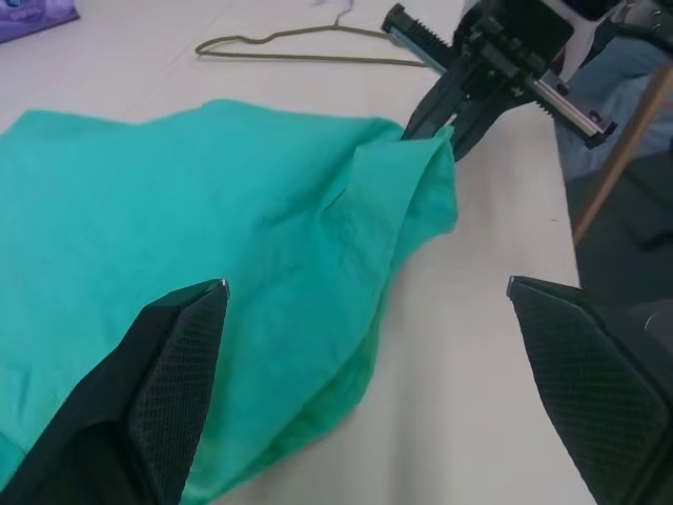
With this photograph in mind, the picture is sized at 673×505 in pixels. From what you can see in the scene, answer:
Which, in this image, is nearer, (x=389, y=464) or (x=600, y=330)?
(x=600, y=330)

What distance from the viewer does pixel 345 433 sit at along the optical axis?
195 millimetres

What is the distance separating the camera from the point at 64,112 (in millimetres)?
398

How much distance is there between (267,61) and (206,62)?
0.220 feet

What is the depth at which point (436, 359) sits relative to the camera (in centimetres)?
21.6

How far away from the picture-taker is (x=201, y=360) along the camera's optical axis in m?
0.085

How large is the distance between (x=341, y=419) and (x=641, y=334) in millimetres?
154

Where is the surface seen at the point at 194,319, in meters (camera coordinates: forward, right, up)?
(0.082, -0.028, -0.013)

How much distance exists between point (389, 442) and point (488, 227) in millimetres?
148

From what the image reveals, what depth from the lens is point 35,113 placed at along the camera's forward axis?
397 mm

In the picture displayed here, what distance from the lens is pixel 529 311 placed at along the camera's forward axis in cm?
9.6

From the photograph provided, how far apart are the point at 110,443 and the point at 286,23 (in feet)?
1.688

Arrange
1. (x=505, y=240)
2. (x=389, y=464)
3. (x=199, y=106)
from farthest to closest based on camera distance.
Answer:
(x=199, y=106)
(x=505, y=240)
(x=389, y=464)

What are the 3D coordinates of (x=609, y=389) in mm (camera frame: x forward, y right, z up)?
(68, 45, -22)

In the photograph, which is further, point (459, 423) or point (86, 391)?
point (459, 423)

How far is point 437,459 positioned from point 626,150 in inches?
34.62

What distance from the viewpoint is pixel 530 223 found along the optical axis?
0.881 ft

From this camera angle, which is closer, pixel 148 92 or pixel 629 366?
pixel 629 366

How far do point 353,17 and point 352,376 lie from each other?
433 mm

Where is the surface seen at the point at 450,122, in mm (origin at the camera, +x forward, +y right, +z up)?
(235, 65, 75)

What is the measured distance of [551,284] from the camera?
3.65 inches

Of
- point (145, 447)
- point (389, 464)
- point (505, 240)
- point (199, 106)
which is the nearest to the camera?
point (145, 447)

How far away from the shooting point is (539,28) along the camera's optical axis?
0.190 m
